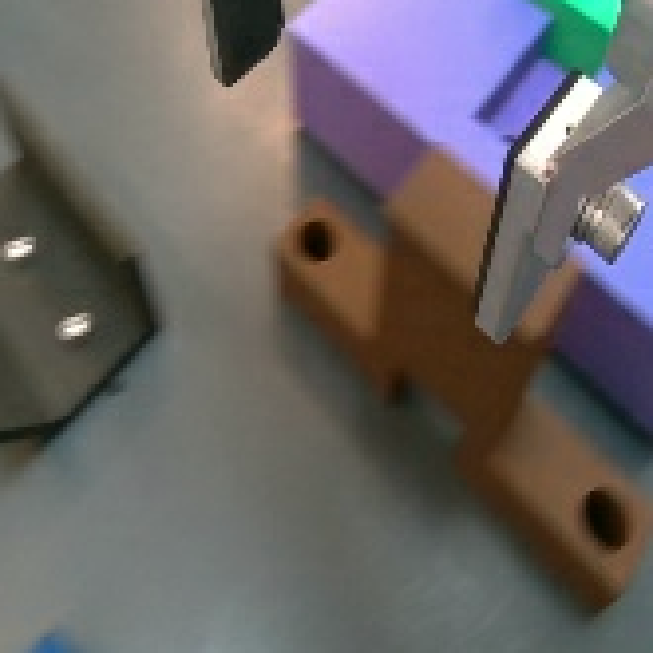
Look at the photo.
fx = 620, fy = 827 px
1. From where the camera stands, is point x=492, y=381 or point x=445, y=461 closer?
point x=492, y=381
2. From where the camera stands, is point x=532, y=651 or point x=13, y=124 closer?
point x=532, y=651
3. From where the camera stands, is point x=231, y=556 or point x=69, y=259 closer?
point x=231, y=556
